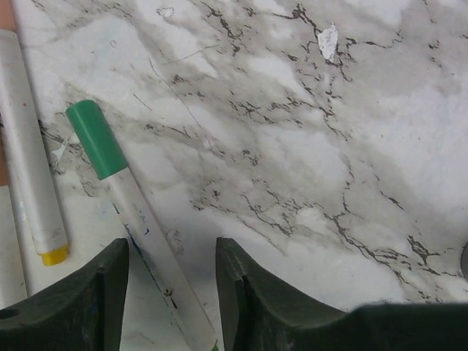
Report the depth value at the green cap.
A) 8.1 centimetres
B) 4.8 centimetres
C) 22.9 centimetres
D) 13.6 centimetres
=> D
Measure the width of the green cap from the image.
=> 1.3 centimetres
How much does the green cap measure along its longest side?
A) 29.3 centimetres
B) 6.5 centimetres
C) 13.8 centimetres
D) 3.1 centimetres
=> D
